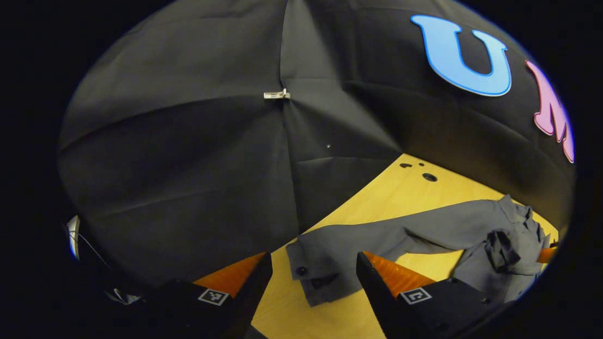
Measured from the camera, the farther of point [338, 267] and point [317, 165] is point [317, 165].
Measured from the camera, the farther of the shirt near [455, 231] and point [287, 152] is point [287, 152].
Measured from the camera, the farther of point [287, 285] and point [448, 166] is point [448, 166].
